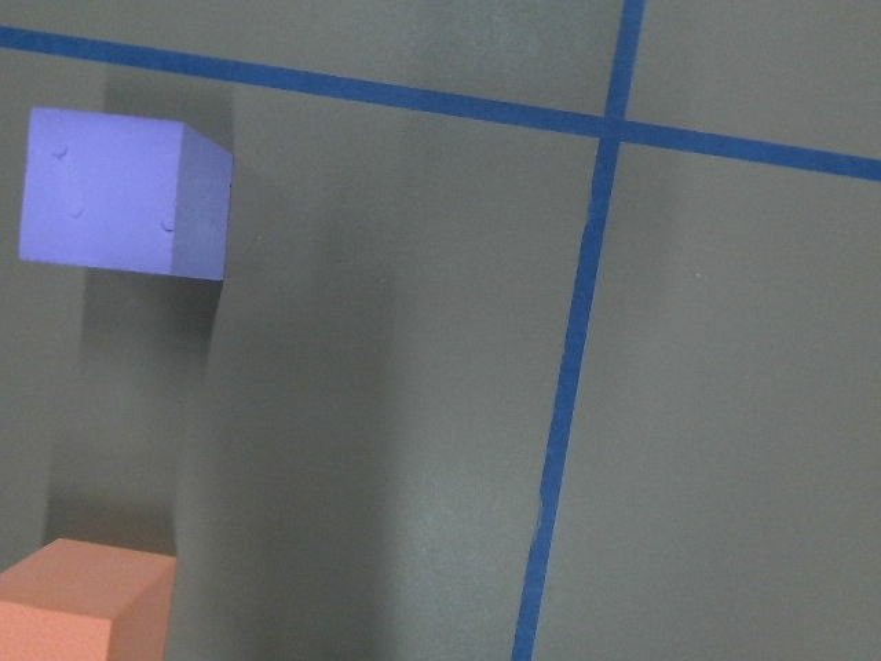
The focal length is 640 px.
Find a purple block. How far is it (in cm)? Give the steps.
Location: (127, 193)
Opposite edges: (25, 182), (229, 204)
Span in pixels = sqrt((229 - 25)^2 + (204 - 182)^2) = 205 px
Actual span: about 8.9 cm
Distance from the camera = focal length * actual span / span in pixels = 640 * 8.9 / 205 = 27.8 cm
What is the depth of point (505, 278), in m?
0.329
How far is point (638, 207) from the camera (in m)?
0.329
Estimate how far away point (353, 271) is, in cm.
32.9
